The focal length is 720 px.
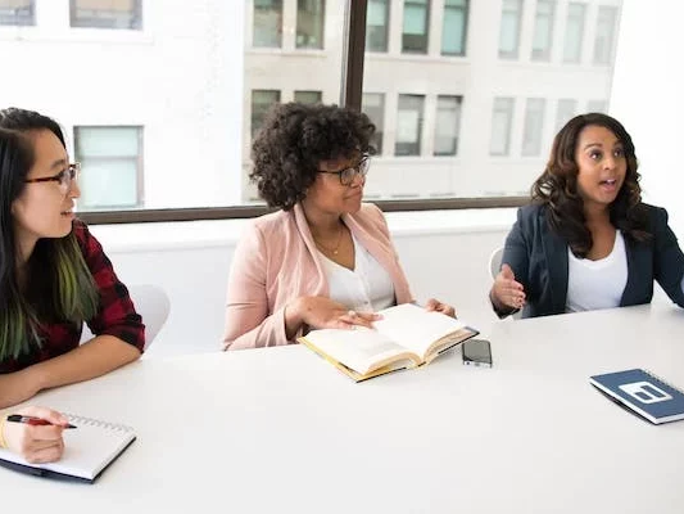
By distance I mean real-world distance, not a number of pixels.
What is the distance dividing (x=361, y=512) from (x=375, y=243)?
3.66 feet

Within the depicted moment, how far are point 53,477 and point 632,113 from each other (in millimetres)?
3625

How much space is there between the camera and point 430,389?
1.52 m

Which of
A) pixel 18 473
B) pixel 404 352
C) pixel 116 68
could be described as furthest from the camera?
pixel 116 68

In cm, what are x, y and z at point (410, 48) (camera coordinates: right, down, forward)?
(35, -107, 373)

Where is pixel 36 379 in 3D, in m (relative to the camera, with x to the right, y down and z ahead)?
(-0.59, 0.24, 1.38)

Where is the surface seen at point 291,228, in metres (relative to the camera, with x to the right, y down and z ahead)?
(-0.14, -0.08, 2.01)

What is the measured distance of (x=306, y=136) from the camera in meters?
1.99

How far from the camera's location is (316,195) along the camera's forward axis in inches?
80.1

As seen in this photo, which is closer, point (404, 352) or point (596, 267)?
point (404, 352)

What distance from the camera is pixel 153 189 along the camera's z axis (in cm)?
325

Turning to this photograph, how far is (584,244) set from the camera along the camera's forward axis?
2183 millimetres

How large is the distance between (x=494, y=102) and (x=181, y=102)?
1772mm

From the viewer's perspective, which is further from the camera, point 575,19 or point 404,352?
point 575,19

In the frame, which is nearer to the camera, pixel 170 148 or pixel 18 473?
pixel 18 473

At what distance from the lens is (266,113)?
2.16 m

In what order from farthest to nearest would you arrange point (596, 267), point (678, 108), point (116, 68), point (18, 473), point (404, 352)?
point (678, 108) > point (116, 68) > point (596, 267) > point (404, 352) > point (18, 473)

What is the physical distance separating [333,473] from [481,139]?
3.17m

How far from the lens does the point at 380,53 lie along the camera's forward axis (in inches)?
142

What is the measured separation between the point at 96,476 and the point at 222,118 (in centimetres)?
242

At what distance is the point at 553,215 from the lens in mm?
2217

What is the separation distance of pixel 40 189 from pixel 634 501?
120 centimetres

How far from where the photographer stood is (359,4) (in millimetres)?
3344
